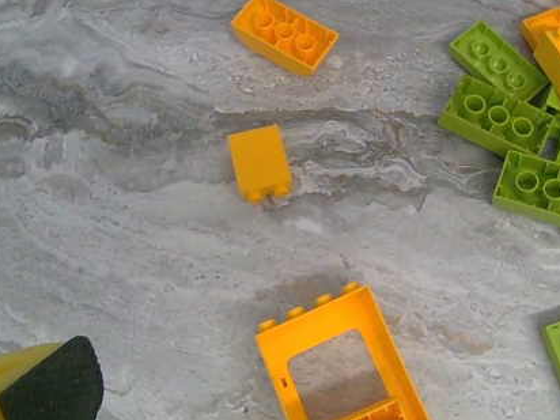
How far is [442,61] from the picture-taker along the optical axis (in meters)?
0.349

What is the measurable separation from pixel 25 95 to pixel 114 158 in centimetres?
7.8

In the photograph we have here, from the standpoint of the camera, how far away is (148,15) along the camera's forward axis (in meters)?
0.376

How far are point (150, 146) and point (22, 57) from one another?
11.3 centimetres

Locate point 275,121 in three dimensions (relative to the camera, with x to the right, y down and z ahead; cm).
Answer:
(-0.3, -5.7, 34.5)

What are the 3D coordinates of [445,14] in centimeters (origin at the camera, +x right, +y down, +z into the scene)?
(11.7, -13.9, 36.0)

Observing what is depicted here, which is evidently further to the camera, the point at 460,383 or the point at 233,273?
the point at 233,273

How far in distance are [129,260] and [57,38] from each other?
0.548 feet

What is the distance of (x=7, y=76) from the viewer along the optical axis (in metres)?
0.369

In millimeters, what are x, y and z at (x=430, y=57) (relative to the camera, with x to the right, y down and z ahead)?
(103, -104, 351)

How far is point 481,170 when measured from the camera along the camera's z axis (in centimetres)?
32.5

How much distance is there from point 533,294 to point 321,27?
210 mm

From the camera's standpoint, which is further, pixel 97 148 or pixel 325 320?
pixel 97 148

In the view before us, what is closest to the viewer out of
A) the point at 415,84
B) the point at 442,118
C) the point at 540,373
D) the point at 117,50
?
the point at 540,373

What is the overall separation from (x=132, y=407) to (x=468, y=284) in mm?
197

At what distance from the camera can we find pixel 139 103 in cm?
35.6

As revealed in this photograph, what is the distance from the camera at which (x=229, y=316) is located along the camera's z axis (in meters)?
0.312

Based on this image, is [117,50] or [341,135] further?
[117,50]

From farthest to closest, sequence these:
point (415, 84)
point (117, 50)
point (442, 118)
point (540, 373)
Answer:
point (117, 50) → point (415, 84) → point (442, 118) → point (540, 373)

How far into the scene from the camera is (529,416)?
0.928ft

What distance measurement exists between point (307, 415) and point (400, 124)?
182mm

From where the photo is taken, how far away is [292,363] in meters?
0.300

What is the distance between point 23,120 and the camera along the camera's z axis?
0.358m
